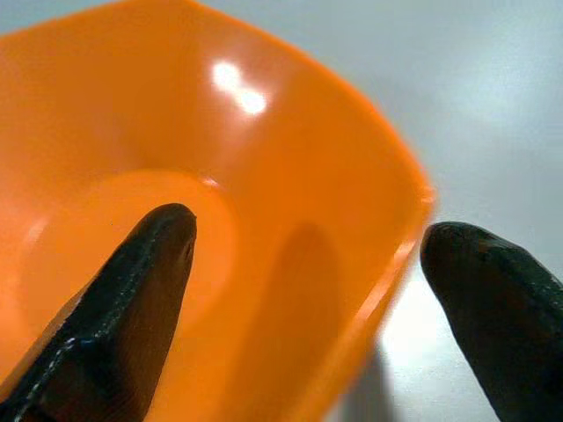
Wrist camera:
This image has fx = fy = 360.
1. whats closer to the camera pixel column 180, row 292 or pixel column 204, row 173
pixel column 180, row 292
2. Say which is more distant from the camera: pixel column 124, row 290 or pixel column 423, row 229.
pixel column 423, row 229
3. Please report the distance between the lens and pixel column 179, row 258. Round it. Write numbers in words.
nine centimetres
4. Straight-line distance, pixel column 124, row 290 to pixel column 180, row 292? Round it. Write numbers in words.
three centimetres
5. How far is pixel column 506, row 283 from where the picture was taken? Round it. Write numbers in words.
seven centimetres
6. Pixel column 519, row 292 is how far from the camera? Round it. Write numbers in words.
seven centimetres
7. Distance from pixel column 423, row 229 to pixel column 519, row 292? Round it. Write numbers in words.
five centimetres
